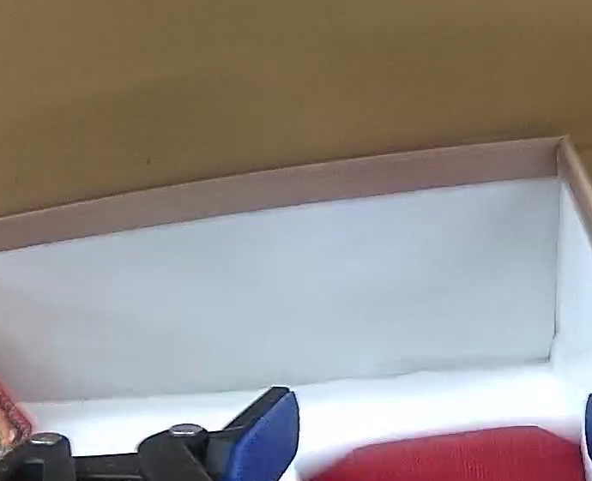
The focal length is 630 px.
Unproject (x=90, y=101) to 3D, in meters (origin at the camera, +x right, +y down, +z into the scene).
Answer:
(-0.072, -0.046, 0.208)

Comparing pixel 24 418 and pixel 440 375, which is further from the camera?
pixel 24 418

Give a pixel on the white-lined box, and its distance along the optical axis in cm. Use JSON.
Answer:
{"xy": [223, 282], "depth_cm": 25.0}

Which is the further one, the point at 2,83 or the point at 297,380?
the point at 297,380

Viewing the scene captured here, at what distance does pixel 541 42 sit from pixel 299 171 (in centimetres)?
9.0

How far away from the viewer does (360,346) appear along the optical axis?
270 millimetres

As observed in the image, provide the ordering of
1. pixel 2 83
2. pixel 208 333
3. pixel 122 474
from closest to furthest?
pixel 122 474 < pixel 2 83 < pixel 208 333

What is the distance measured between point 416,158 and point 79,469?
0.497ft

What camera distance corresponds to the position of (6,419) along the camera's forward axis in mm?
289

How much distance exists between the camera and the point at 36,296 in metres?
0.260

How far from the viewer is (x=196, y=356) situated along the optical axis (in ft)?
0.920

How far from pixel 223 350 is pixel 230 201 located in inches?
3.11

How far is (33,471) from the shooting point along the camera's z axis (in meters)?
0.087

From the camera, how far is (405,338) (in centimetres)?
26.4

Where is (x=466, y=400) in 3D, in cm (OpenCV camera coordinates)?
(7.3, 7.0, 26.7)

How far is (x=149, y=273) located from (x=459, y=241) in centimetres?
11.9

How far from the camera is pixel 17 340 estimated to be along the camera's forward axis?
27.9 cm

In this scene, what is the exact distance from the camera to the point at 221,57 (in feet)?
0.642
